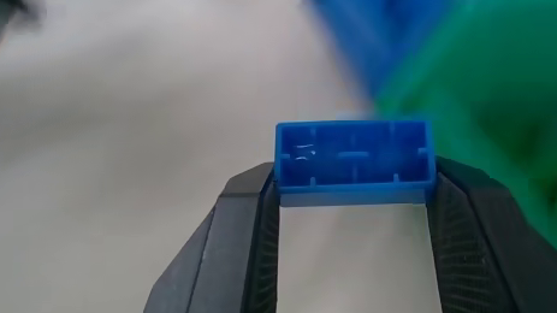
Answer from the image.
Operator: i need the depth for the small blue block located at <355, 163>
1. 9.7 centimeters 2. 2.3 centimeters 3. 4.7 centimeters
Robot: 1
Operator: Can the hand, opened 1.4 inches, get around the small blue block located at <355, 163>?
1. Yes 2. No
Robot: 1
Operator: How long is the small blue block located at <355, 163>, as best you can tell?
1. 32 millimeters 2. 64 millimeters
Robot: 1
